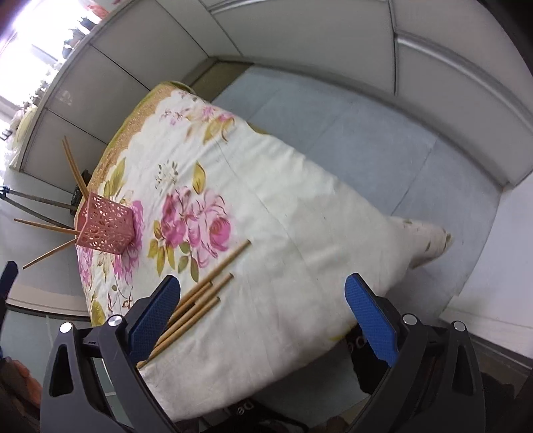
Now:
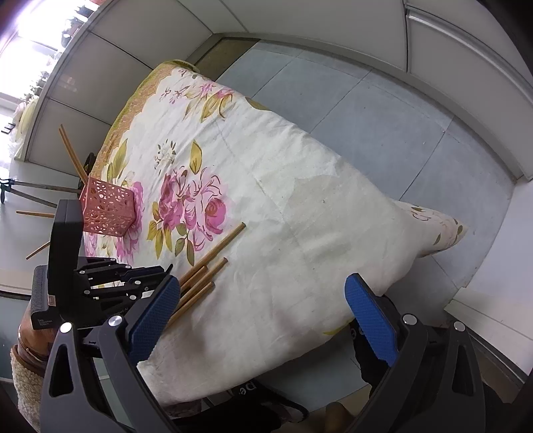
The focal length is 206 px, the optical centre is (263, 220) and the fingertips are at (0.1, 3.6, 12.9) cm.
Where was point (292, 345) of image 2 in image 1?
[299, 353]
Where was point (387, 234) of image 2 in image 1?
[382, 245]
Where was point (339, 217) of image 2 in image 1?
[338, 232]
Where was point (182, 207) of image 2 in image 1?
[185, 225]
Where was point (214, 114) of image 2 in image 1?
[216, 137]
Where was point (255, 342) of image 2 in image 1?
[261, 353]
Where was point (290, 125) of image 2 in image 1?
[291, 149]
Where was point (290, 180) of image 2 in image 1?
[292, 200]
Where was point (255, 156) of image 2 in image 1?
[258, 177]
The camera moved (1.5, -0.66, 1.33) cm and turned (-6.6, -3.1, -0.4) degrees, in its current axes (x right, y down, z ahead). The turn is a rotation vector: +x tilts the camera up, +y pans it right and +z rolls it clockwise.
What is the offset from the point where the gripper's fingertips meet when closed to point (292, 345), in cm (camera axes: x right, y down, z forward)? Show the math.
Match in image 1: (299, 353)
Lens distortion: too large to triangulate
Estimated depth ≈ 15.3 cm
Right of the camera ≈ 2.6 cm
Down from the camera ≈ 10.8 cm
From the fingertips = (right, down, depth) − fingertips = (2.6, 10.8, 15.3) − (0.1, 3.6, 12.9) = (2.5, 7.2, 2.4) cm
Between the fingers? no
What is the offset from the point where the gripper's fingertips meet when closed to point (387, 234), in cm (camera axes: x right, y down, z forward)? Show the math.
Match in image 1: (382, 245)
Lens distortion: too large to triangulate
Estimated depth ≈ 13.2 cm
Right of the camera ≈ 9.3 cm
Down from the camera ≈ 1.1 cm
From the fingertips = (right, down, depth) − fingertips = (9.3, 1.1, 13.2) − (0.1, 3.6, 12.9) = (9.2, -2.5, 0.3) cm
Between the fingers? no
